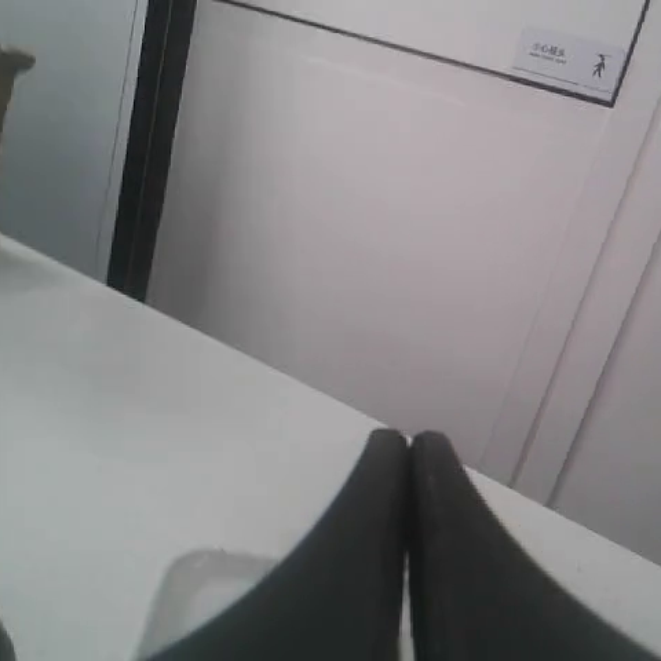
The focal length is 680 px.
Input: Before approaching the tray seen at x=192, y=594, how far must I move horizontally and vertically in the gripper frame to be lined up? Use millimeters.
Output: Left: 130mm, down: 244mm.
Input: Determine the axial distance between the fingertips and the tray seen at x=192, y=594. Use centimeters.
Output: 23.2cm.
